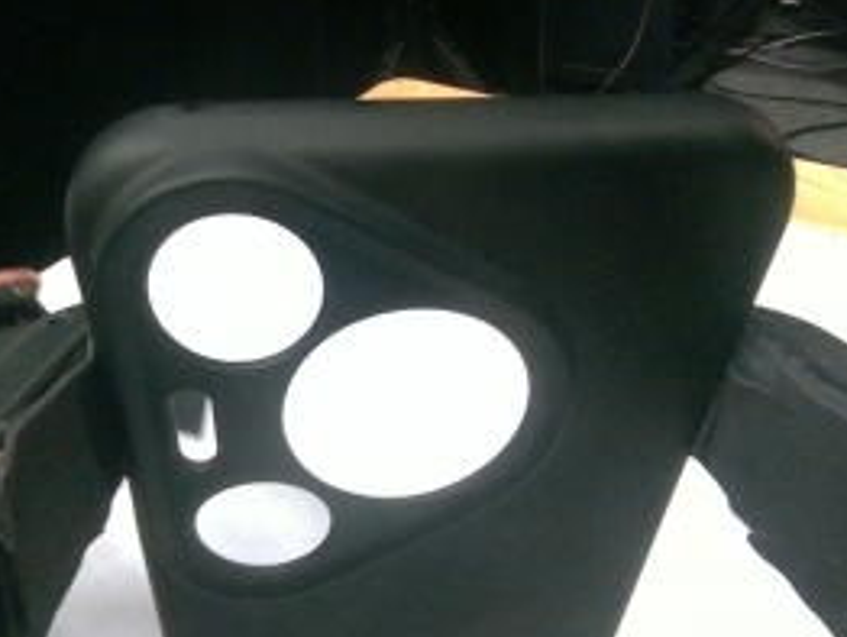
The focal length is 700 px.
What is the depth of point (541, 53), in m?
1.479
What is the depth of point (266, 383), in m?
0.079
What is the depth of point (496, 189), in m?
0.070
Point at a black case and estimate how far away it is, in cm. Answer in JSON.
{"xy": [573, 218], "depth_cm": 7.2}
